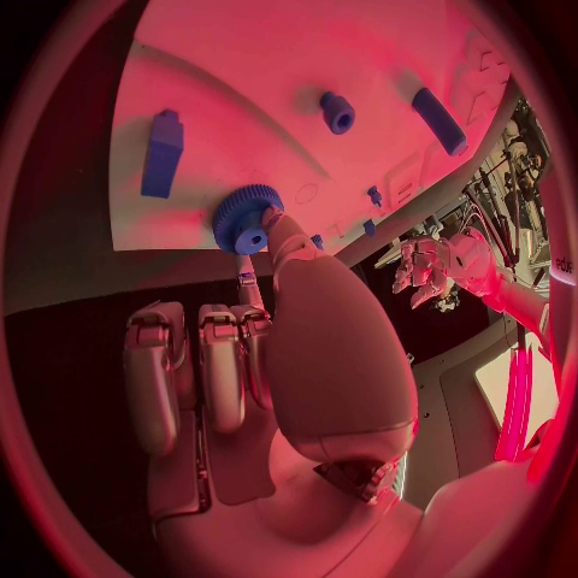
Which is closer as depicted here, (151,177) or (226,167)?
(151,177)

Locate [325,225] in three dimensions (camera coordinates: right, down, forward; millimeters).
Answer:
(58, -72, 221)

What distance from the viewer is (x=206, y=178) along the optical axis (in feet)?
0.272

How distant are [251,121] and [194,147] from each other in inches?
1.20

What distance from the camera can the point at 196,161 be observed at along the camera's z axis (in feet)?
0.231

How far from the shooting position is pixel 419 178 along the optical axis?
17.1cm

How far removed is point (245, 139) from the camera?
0.072 meters

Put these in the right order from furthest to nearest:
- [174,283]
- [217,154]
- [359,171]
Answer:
[174,283], [359,171], [217,154]

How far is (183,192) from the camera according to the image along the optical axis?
3.23 inches

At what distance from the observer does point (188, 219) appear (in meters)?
0.104

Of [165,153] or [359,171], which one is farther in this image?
[359,171]

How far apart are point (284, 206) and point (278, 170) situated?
4.1 centimetres

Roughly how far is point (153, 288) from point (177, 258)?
0.064m

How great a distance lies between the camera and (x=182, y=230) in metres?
0.111

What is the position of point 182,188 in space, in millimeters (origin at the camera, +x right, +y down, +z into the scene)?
(-62, -49, 79)

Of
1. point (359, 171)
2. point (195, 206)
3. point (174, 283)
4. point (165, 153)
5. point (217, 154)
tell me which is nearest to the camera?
point (165, 153)

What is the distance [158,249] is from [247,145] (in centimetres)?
10.3

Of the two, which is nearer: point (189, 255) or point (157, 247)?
point (157, 247)

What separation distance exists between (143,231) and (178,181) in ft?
0.154

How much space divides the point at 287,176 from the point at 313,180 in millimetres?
28

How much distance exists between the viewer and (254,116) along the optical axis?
2.45 inches

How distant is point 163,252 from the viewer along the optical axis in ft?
0.395

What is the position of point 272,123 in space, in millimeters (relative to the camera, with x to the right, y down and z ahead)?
(-6, -71, 70)
